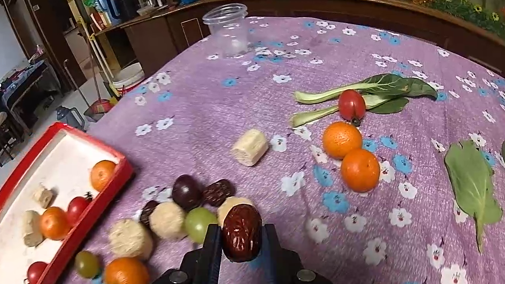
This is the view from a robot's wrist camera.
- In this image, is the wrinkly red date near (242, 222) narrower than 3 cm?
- yes
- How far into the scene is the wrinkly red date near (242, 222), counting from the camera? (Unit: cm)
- approximately 11.5 cm
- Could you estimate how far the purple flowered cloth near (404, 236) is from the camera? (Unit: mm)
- approximately 145 mm
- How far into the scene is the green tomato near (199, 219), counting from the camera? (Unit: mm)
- approximately 170 mm
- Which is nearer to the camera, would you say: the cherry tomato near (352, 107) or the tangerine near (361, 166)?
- the tangerine
